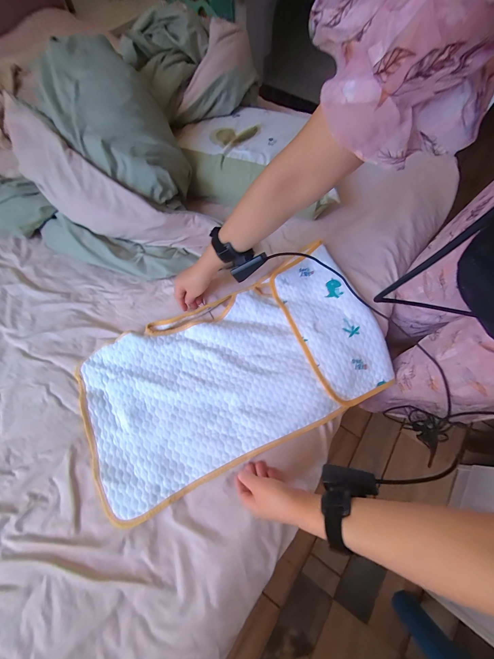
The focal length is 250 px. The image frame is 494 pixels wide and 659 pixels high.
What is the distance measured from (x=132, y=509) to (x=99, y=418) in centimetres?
17.4

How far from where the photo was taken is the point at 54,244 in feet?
2.186

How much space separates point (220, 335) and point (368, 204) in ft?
1.887

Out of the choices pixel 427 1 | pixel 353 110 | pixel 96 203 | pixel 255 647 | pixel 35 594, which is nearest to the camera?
pixel 427 1

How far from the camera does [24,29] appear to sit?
0.985 m

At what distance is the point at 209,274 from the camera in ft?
1.602

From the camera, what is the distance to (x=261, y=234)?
40.2cm

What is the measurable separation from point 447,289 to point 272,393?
1.281 ft

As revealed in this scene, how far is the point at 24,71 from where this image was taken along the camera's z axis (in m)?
1.037

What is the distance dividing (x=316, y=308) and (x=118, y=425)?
0.477 m

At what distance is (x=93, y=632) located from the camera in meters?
0.364

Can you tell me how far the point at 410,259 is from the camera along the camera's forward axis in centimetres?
65.9

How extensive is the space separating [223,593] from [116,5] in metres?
2.262

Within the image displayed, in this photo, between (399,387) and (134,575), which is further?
(399,387)

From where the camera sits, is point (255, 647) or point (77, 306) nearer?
point (77, 306)

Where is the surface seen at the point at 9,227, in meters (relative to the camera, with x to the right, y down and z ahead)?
(-0.584, -0.250, 0.621)

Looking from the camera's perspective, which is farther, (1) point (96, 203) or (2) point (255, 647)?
(2) point (255, 647)

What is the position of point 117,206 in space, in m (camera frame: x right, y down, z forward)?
(-0.286, -0.271, 0.559)

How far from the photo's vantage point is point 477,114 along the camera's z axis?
21.9 cm

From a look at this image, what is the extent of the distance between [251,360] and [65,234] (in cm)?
55.8

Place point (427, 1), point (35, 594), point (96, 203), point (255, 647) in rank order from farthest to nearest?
1. point (255, 647)
2. point (96, 203)
3. point (35, 594)
4. point (427, 1)

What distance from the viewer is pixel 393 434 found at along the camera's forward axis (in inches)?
39.48

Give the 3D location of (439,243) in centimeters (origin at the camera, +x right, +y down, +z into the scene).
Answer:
(37.0, -16.5, 48.6)
